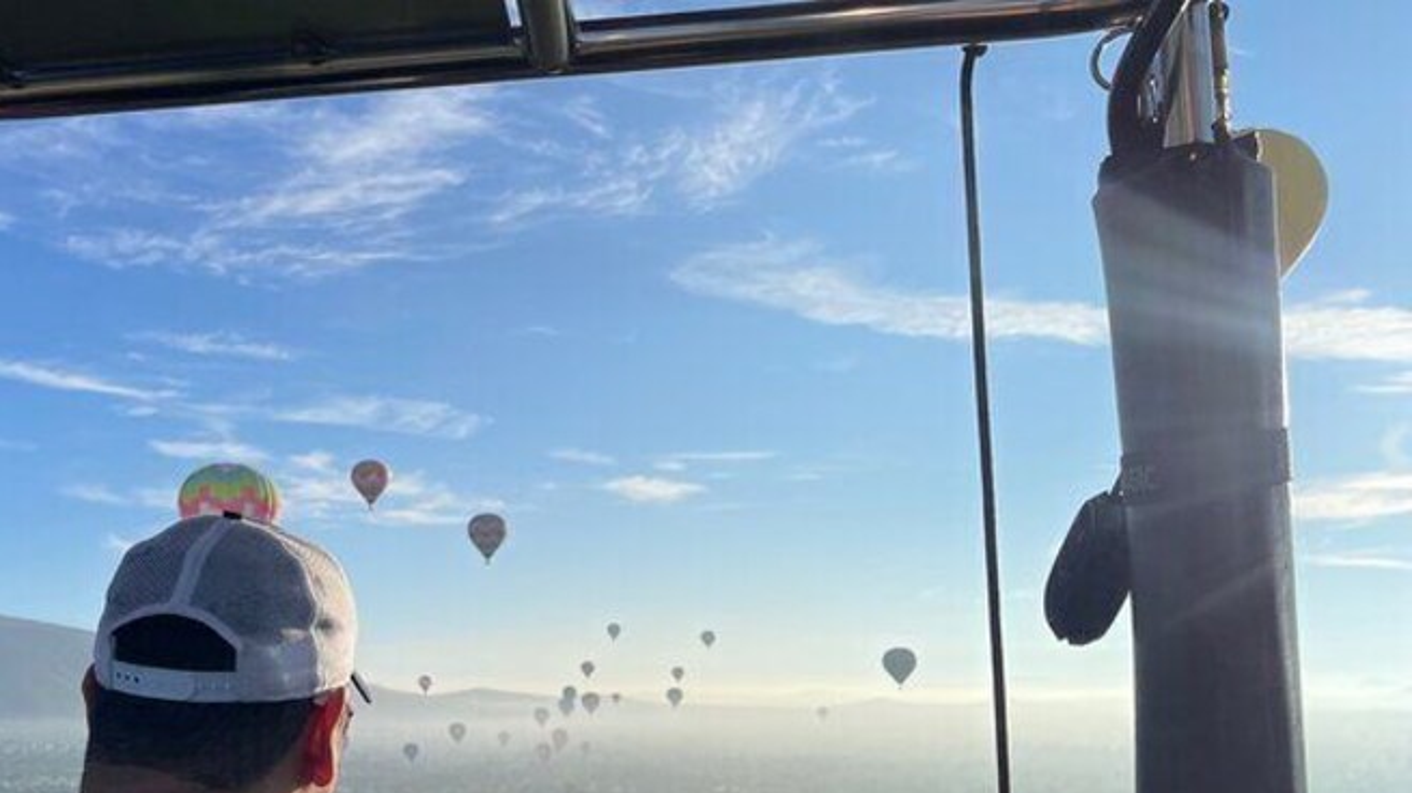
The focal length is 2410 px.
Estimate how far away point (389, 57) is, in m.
2.330
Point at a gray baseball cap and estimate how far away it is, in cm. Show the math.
Position in the image: (236, 606)
Edge pixels: (104, 600), (356, 623)
Size in the image = sqrt((356 - 104)^2 + (623 - 600)^2) = 253 px
Real size: about 19.2 cm
Distance from the camera = focal length * real size / size in the image = 2410 * 19.2 / 253 = 182.9 cm
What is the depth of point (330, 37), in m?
2.328
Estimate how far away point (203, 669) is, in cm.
178.9
